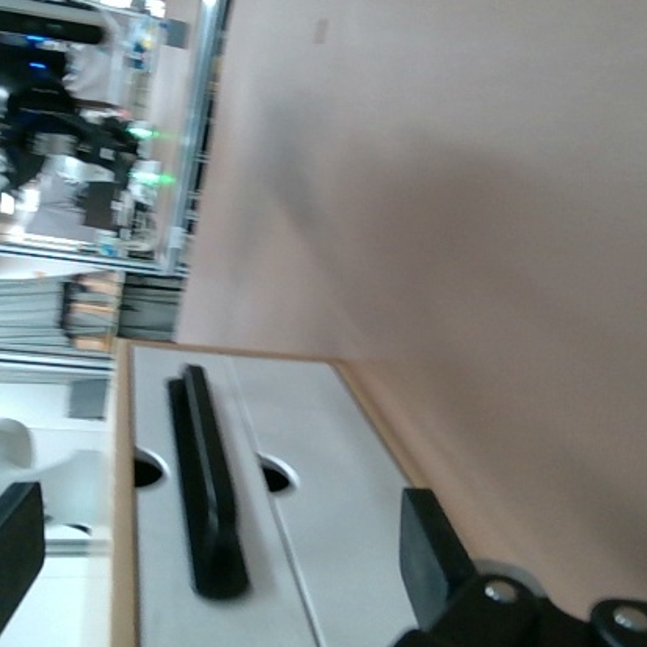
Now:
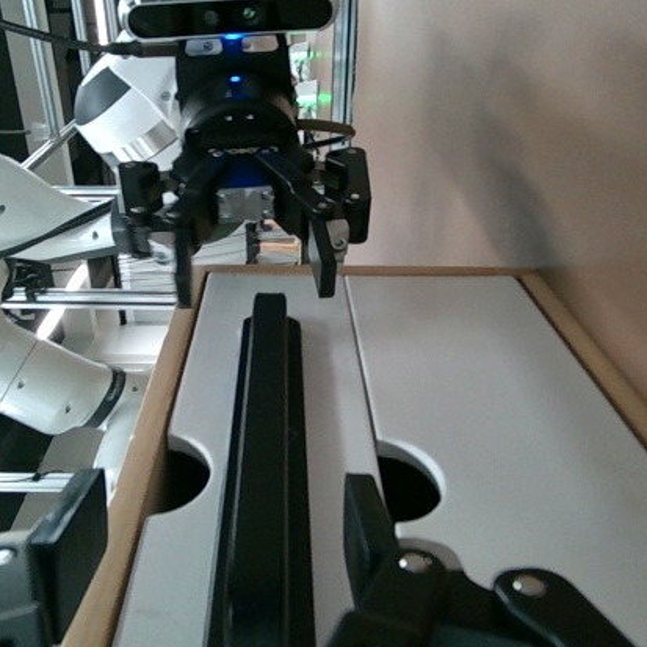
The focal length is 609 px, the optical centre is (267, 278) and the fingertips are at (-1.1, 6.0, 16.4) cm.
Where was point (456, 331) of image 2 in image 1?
[298, 396]
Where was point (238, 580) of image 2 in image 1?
[218, 505]
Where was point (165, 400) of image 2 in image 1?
[128, 427]
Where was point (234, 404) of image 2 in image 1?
[174, 432]
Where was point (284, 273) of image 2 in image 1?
[185, 350]
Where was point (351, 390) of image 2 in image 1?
[239, 427]
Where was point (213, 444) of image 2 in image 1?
[163, 454]
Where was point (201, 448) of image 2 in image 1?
[156, 456]
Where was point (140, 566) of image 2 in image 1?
[140, 512]
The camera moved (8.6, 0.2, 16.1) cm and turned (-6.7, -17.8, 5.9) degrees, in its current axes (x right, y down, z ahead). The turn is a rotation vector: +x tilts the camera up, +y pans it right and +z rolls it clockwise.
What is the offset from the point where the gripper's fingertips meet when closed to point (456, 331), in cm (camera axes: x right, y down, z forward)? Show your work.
Same point in image 1: (298, 396)
Lens distortion: small
With the camera's turn undone = (298, 396) rotated by (6.7, 17.8, -5.9) degrees = (504, 314)
Shift in x = 504 - 456 = 48 px
Pixels from centre = 504 - 267 = 237 px
Depth = (focal length * move right - pixels from centre * move ahead) / shift = (609 * 8.6 - 237 * 16.1) / 48 = (5237.4 - 3815.7) / 48 = 1421.7 / 48 = 29.6 cm
Right of the camera = (x - centre x) * depth / focal length = (456 - 267) * 29.6 / 609 = 9.2 cm
Down from the camera = (y - centre y) * depth / focal length = (331 - 278) * 29.6 / 609 = 2.6 cm
From the fingertips = (right, down, depth) - fingertips = (9.2, 2.6, 29.6) - (-1.1, 6.0, 16.4) = (10.3, -3.4, 13.2) cm
Between the fingers? no
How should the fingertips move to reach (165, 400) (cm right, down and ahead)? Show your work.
Same point in image 1: (128, 427)
Lens distortion: small
With the camera's turn undone = (128, 427) rotated by (6.7, 17.8, -5.9) degrees = (332, 354)
Shift in x = 332 - 165 = 167 px
Pixels from centre = 332 - 267 = 65 px
Depth = (focal length * move right - pixels from centre * move ahead) / shift = (609 * 8.6 - 65 * 16.1) / 167 = (5237.4 - 1046.5) / 167 = 4190.9 / 167 = 25.1 cm
Right of the camera = (x - centre x) * depth / focal length = (165 - 267) * 25.1 / 609 = -4.2 cm
Down from the camera = (y - centre y) * depth / focal length = (400 - 278) * 25.1 / 609 = 5.0 cm
From the fingertips = (right, down, depth) - fingertips = (-4.2, 5.0, 25.1) - (-1.1, 6.0, 16.4) = (-3.1, -1.0, 8.7) cm
Between the fingers? no
